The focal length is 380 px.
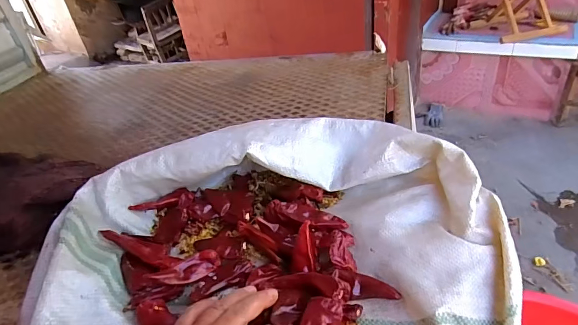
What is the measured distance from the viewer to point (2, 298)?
523 millimetres

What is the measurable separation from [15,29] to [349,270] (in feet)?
4.34

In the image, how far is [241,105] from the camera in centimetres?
90.1

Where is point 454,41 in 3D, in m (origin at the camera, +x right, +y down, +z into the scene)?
(0.676, -0.493, 1.535)

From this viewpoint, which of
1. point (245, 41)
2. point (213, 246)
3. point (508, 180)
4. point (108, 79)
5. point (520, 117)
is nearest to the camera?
point (213, 246)

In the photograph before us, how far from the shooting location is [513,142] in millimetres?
1467

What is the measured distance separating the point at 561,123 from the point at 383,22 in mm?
863

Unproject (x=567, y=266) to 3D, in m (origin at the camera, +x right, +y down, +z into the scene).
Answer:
(0.794, 0.297, 1.068)

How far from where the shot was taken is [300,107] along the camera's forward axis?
849 mm

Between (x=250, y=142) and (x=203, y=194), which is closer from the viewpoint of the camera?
(x=250, y=142)

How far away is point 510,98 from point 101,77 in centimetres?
158.7

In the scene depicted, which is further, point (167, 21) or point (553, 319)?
point (167, 21)

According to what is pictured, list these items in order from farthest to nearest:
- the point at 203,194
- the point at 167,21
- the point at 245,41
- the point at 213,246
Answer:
the point at 167,21 → the point at 245,41 → the point at 203,194 → the point at 213,246

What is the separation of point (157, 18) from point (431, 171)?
7.169ft

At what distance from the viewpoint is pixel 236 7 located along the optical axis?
1.78 meters

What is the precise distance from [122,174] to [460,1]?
1.62 meters

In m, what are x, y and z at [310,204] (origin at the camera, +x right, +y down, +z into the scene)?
(0.031, 0.060, 0.536)

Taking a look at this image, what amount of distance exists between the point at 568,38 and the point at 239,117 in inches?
48.60

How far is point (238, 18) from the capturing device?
1829 millimetres

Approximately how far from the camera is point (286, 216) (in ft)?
1.62

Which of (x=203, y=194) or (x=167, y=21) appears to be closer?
(x=203, y=194)

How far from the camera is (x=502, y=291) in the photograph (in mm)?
405

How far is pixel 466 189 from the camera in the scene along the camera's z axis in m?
0.47
